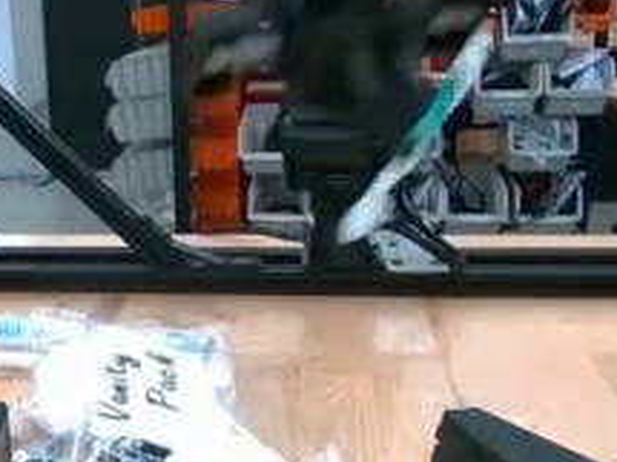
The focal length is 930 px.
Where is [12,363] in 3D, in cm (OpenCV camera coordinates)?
(-20.0, 9.0, 60.0)

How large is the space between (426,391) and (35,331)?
10.90 inches

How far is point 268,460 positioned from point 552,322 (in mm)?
339

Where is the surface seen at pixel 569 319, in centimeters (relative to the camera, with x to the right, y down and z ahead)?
(17.9, 6.4, 69.8)

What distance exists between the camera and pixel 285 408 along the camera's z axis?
0.55 meters

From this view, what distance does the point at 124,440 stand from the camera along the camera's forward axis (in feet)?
1.49

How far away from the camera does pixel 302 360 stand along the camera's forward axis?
620 millimetres

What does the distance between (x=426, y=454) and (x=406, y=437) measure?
23 millimetres

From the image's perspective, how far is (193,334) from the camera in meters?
0.63

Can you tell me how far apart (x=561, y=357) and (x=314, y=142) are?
0.772 ft

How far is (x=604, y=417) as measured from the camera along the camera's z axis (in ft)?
1.82

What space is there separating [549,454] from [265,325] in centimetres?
59.4

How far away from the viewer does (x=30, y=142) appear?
72.1 cm

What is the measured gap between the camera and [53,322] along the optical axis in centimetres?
66.7

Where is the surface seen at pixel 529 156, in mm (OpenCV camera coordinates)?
(500, -171, 2323)

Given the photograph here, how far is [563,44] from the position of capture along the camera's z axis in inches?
86.29

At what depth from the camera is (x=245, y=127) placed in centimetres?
241.4
